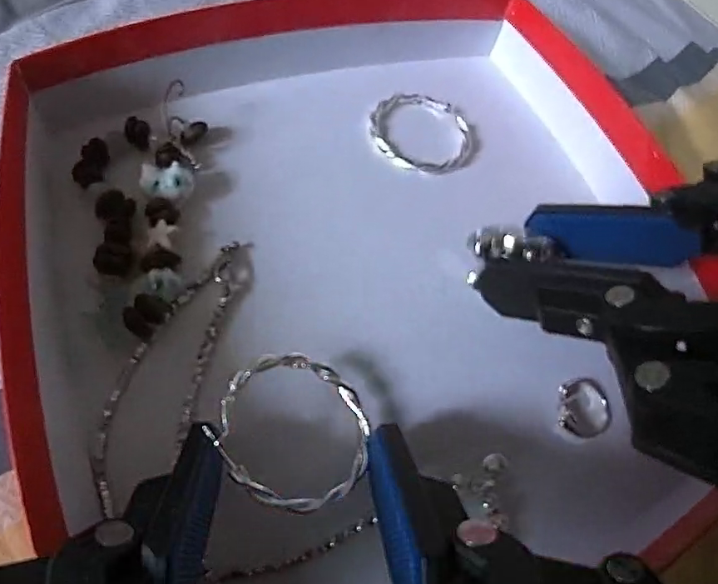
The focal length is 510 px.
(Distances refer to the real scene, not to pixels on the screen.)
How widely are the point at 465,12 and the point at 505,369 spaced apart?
14.7 centimetres

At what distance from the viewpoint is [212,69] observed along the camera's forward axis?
16.8 centimetres

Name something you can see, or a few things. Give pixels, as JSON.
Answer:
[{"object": "twisted silver hoop", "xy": [292, 429]}]

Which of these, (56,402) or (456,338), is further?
(456,338)

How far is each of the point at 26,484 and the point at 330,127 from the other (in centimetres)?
15.0

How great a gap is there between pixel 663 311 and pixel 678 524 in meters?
0.059

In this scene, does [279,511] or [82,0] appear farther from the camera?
[82,0]

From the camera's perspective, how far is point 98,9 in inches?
7.74

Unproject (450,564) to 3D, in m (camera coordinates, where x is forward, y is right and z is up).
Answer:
(0.072, 0.016, -0.043)

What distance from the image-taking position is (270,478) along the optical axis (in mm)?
120

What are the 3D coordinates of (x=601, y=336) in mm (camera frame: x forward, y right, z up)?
(113, 59, -10)

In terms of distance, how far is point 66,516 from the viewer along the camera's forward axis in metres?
0.085

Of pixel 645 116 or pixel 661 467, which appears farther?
pixel 645 116

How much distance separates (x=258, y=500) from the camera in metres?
0.113

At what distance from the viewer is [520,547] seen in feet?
0.236

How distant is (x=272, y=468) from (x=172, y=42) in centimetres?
14.0

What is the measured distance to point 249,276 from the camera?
5.68 inches

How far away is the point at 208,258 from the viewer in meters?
0.144
